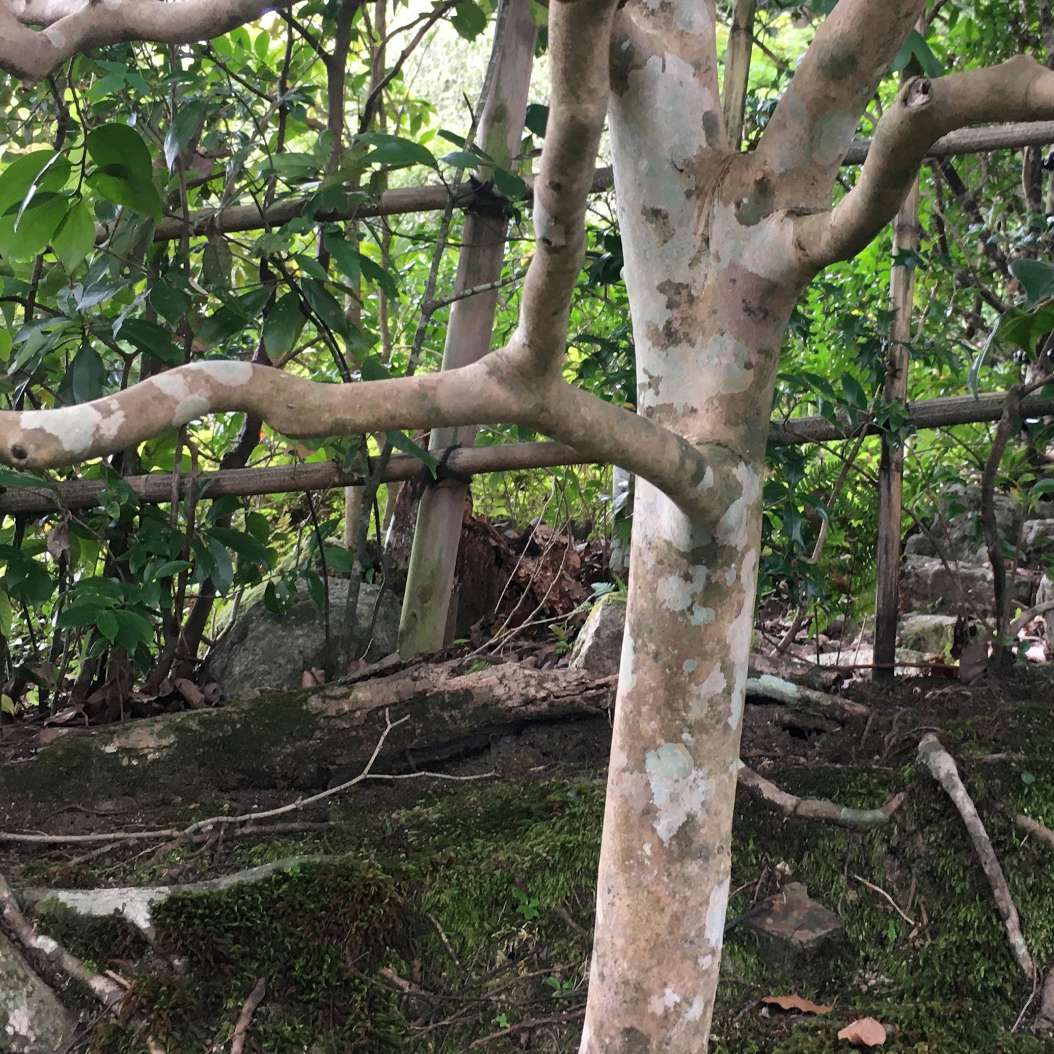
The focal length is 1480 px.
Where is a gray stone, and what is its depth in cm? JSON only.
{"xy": [298, 640], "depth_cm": 258.3}
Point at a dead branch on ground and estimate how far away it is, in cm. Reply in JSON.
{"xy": [979, 839], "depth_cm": 172.5}
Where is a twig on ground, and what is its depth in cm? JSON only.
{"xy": [205, 823], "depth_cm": 182.5}
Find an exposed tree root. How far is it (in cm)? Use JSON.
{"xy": [139, 894], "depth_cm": 163.8}
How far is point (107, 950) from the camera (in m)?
1.617
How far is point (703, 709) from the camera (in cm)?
119.3
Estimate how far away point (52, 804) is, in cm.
192.1
